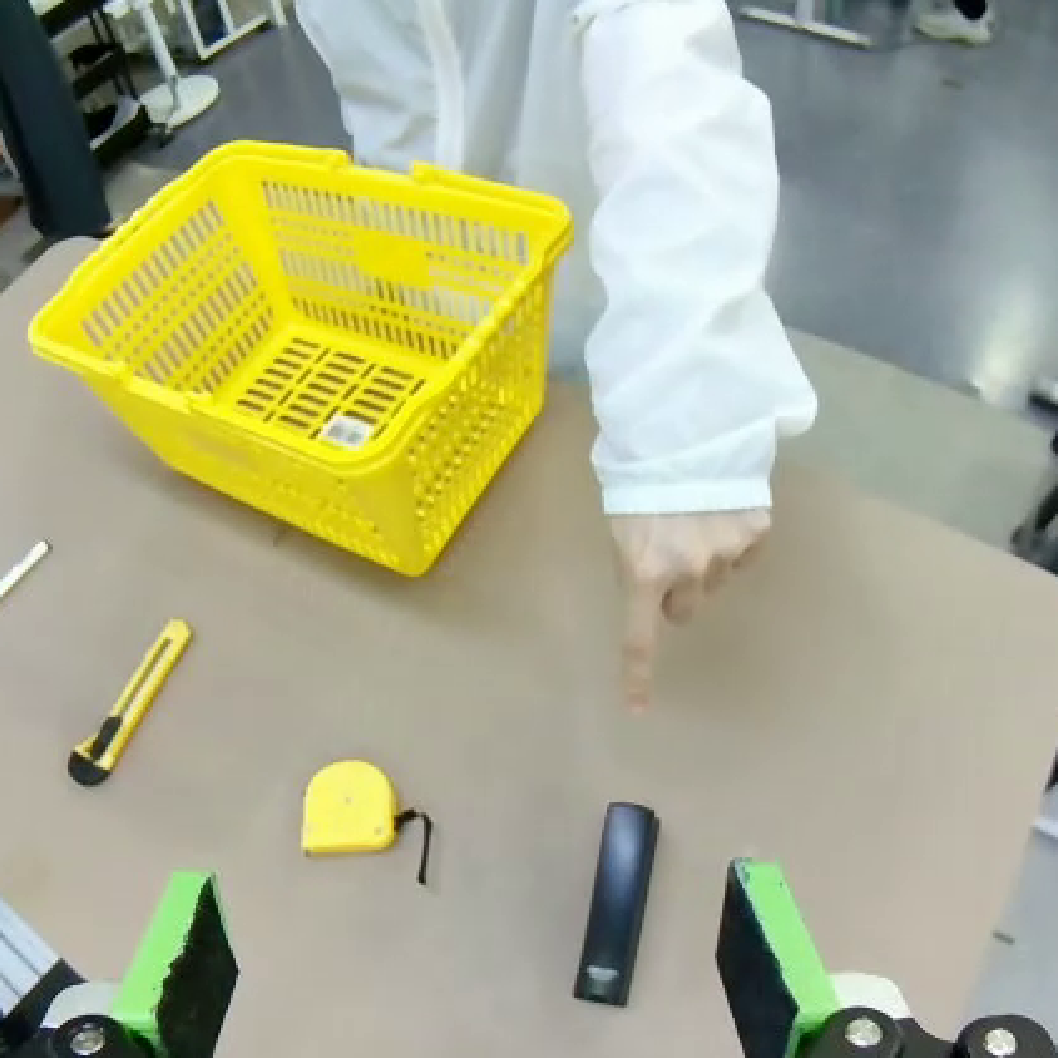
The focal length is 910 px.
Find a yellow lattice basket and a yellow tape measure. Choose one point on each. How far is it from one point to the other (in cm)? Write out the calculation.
Yellow lattice basket: pixel (419, 490), depth: about 55.9 cm
Yellow tape measure: pixel (354, 811), depth: about 58.5 cm
Difference across the image: about 21.0 cm
Depth difference = 58.5 - 55.9 = 2.6 cm
Distance = sqrt(difference across the image^2 + depth difference^2) = sqrt(21.0^2 + 2.6^2) = 21.2 cm
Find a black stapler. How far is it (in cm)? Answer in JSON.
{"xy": [618, 901], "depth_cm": 50.2}
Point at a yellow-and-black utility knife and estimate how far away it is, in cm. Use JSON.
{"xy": [131, 703], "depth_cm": 66.3}
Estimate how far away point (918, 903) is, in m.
0.478
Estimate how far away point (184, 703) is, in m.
0.676
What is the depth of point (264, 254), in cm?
71.7
